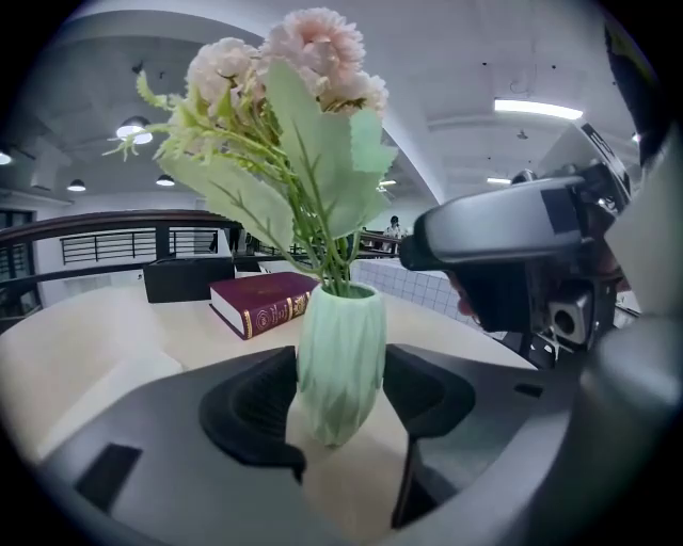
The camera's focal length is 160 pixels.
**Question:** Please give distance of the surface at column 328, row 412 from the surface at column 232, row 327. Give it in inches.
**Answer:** The distance is about 8.7 inches.

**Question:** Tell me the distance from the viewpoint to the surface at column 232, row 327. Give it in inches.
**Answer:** About 8.5 inches.

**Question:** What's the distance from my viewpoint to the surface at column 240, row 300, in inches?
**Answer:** About 8.9 inches.

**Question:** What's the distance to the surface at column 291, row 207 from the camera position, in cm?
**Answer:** The surface at column 291, row 207 sits about 6.5 centimeters away.

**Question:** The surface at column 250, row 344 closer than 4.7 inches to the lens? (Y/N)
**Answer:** N

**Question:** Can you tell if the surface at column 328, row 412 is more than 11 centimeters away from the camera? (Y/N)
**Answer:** N

